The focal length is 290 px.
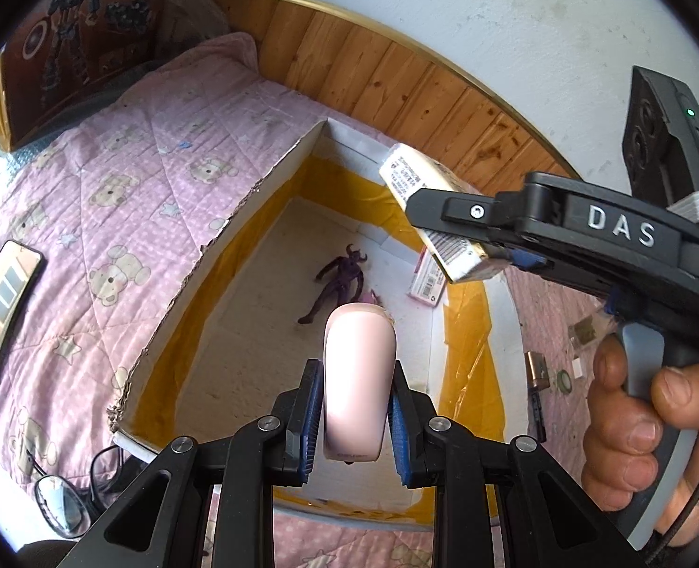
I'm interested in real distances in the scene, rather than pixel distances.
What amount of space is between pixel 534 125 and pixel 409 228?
477 millimetres

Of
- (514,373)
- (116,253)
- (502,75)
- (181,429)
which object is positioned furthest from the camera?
(502,75)

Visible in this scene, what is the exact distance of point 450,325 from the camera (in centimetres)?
30.7

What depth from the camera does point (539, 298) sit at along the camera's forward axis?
526mm

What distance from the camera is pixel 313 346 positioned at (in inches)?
10.20

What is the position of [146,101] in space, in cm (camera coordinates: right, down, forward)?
(-35.6, -32.5, 33.9)

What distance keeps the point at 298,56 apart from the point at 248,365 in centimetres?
63.8

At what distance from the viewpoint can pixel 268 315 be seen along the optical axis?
25.6cm

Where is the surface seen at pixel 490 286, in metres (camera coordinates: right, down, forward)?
(0.142, 0.002, 0.269)

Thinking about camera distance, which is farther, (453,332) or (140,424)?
(453,332)

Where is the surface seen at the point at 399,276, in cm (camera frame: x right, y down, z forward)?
(6.2, -0.9, 35.9)

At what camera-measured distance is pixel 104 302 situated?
0.187 meters

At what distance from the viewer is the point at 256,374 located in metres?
0.223

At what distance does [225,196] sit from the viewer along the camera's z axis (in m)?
0.310

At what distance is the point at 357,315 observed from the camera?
93mm

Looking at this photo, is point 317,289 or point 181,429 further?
point 317,289

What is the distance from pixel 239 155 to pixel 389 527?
1.397ft

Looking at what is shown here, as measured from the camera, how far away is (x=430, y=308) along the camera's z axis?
35.3cm

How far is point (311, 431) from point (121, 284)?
23.6 cm

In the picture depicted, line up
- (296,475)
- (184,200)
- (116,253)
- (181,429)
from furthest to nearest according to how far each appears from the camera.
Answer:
(184,200) > (116,253) > (181,429) > (296,475)

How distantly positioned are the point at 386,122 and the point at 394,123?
0.017m

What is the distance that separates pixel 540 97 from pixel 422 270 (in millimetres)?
521

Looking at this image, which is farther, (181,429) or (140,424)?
(181,429)
